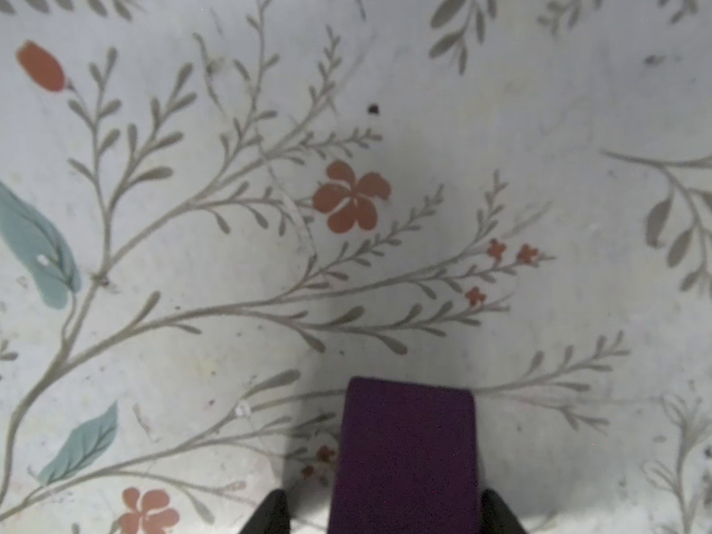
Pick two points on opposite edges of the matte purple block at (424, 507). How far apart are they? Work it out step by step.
Actual span ≈ 2.9 cm
Edges: (333, 497), (478, 513)
Span in pixels = sqrt((478 - 333)^2 + (513 - 497)^2) = 146 px
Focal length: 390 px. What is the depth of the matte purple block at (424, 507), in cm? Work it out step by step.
Depth = focal length * actual span / span in pixels = 390 * 2.9 / 146 = 7.7 cm
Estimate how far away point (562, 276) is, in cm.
8.4
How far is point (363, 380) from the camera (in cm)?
8.9
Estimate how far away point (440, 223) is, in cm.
8.2
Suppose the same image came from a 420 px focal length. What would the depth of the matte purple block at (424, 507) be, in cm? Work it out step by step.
Depth = focal length * actual span / span in pixels = 420 * 2.9 / 146 = 8.3 cm
